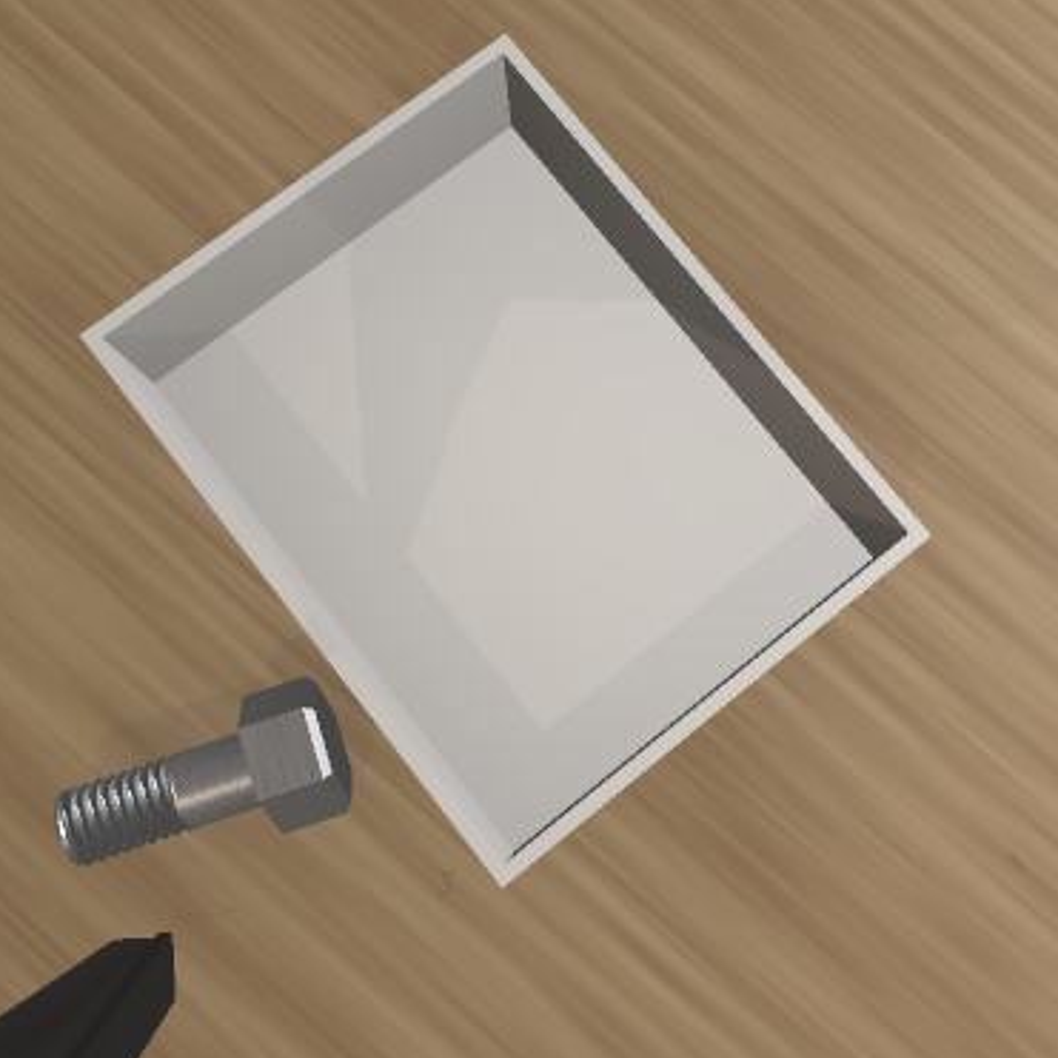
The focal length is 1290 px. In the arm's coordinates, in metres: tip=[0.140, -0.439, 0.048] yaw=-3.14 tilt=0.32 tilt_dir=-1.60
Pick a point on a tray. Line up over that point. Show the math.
Tray: pixel (506, 452)
Where the gripper would land: (655, 888)
Error right in the image ≈ -0.024 m
Error up in the image ≈ 0.069 m
Image right, in the arm's axes = (cos(yaw), sin(yaw)) = (cos(-3.14), sin(-3.14)) = (-1.000, -0.002)
Image up, in the arm's axes = (-sin(yaw), cos(yaw)) = (0.002, -1.000)
Move = error right * image right + error up * image up = -0.024 * (-1.000, -0.002) + 0.069 * (0.002, -1.000) = (0.024, -0.069) m
Target = tip + move = (0.140, -0.439) + (0.024, -0.069) = (0.164, -0.508) m
Distance to move = sqrt(0.024^2 + (-0.069)^2) = 0.073 m
Lined up to begin with (within 0.02 m)? 0.073 >= 0.02, so no
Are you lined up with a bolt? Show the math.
Bolt: pixel (221, 779)
Where the gripper would land: (655, 888)
Error right in the image ≈ -0.064 m
Error up in the image ≈ 0.017 m
Image right, in the arm's axes = (cos(yaw), sin(yaw)) = (cos(-3.14), sin(-3.14)) = (-1.000, -0.002)
Image up, in the arm's axes = (-sin(yaw), cos(yaw)) = (0.002, -1.000)
Move = error right * image right + error up * image up = -0.064 * (-1.000, -0.002) + 0.017 * (0.002, -1.000) = (0.064, -0.017) m
Target = tip + move = (0.140, -0.439) + (0.064, -0.017) = (0.204, -0.456) m
Distance to move = sqrt(0.064^2 + (-0.017)^2) = 0.066 m
Lined up (within 0.02 m)? 0.066 >= 0.02, so no
